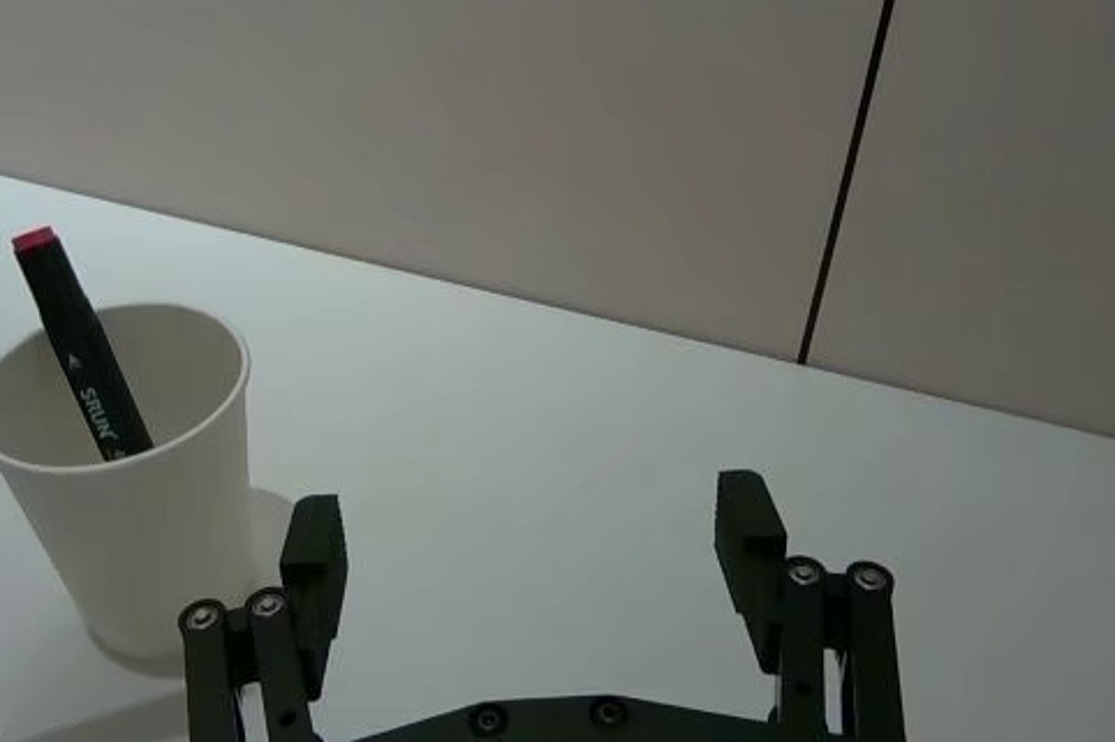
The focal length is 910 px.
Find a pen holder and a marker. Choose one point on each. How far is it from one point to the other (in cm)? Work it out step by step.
Pen holder: at (146, 532), depth ≈ 29.3 cm
Marker: at (75, 329), depth ≈ 31.9 cm
Difference in the image plane ≈ 7.3 cm
Depth difference = 31.9 − 29.3 = 2.6 cm
Total distance = √(difference in the image plane² + depth difference²) = √(7.3² + 2.6²) = 7.7 cm
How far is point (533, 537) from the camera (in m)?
0.40
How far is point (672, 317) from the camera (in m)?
0.51
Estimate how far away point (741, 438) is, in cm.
45.1
